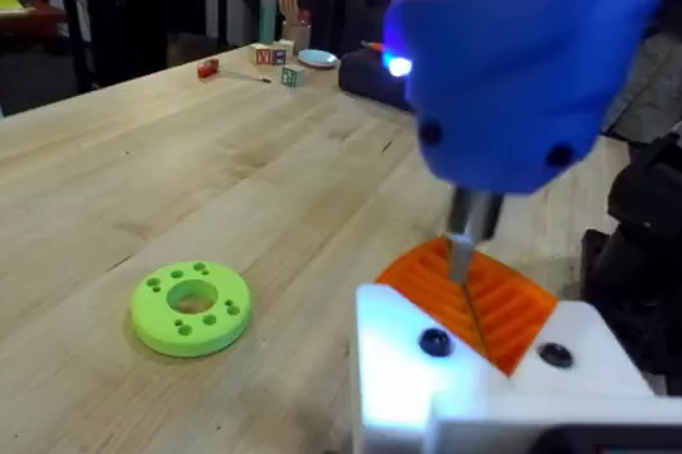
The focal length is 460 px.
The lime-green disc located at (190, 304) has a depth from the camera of 0.369 m.
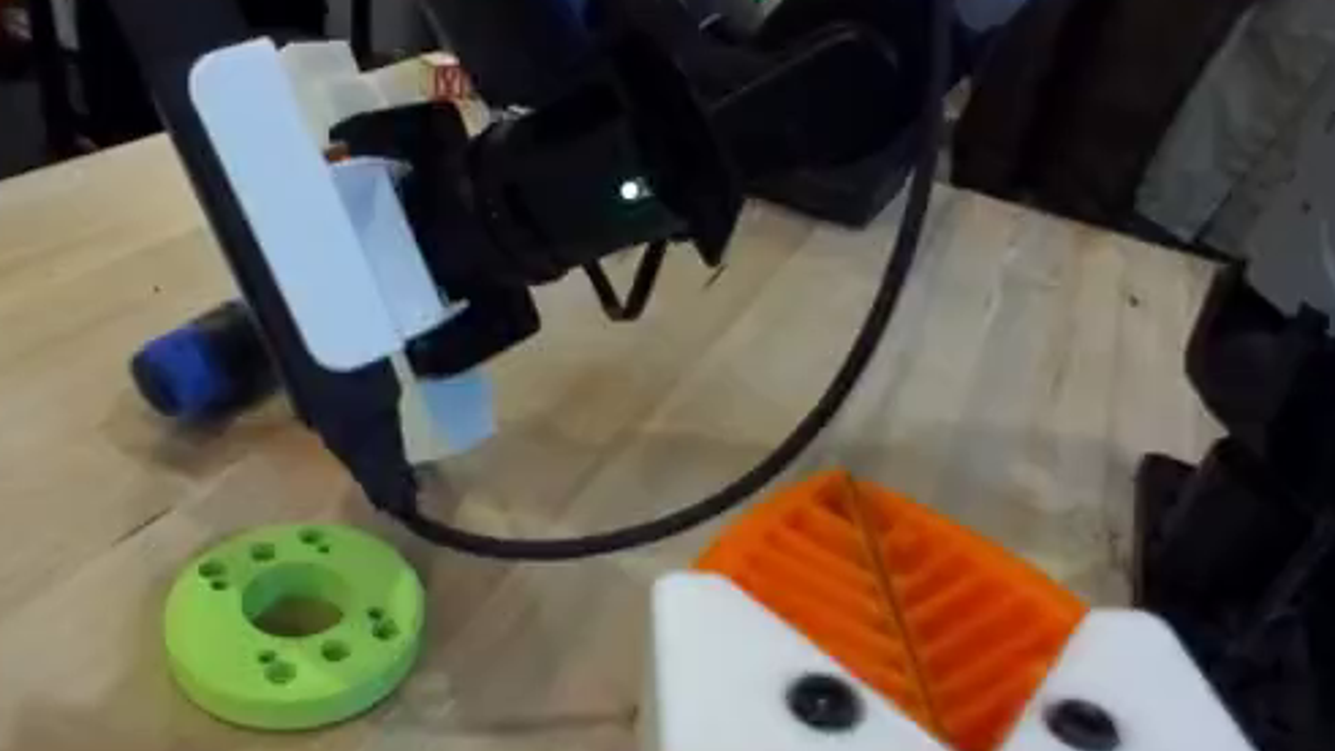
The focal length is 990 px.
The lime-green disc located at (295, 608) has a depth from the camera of 0.372 m.
